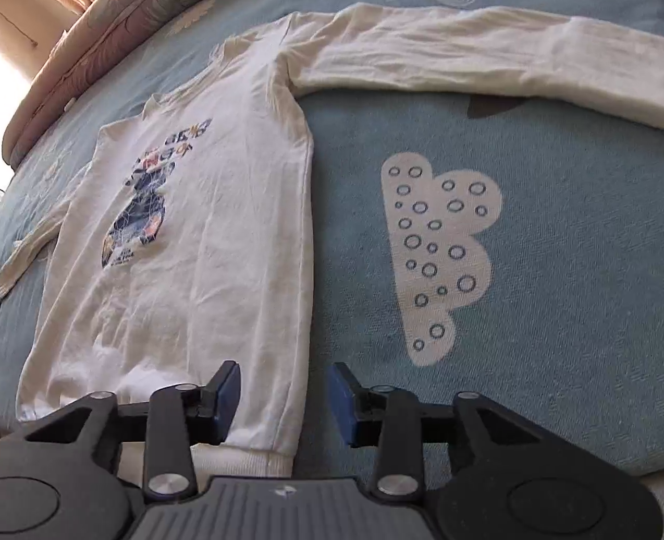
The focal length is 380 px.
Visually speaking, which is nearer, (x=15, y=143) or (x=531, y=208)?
(x=531, y=208)

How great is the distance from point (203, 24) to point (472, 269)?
0.736 m

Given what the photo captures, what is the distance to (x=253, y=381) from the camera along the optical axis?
21.5 cm

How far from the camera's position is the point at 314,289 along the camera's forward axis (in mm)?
232

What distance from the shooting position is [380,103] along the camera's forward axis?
0.276 m

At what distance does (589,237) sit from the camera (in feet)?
0.539

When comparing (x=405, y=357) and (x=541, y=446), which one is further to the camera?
(x=405, y=357)

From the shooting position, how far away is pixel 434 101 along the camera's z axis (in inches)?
9.88

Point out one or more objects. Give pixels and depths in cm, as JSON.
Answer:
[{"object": "sleeve", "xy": [507, 64], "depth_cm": 22.2}]

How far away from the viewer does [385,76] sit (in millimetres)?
276

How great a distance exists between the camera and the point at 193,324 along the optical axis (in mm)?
260

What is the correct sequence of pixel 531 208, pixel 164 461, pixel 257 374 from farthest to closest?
pixel 257 374, pixel 531 208, pixel 164 461

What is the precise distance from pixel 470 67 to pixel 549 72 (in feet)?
0.194

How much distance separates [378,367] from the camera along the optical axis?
0.193 m

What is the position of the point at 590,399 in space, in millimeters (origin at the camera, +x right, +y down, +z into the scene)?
(115, 54, 136)

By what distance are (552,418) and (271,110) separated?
1.037 feet

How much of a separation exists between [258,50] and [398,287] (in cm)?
36.6

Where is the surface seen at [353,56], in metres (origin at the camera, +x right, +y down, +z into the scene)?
(0.024, -0.186, 0.303)
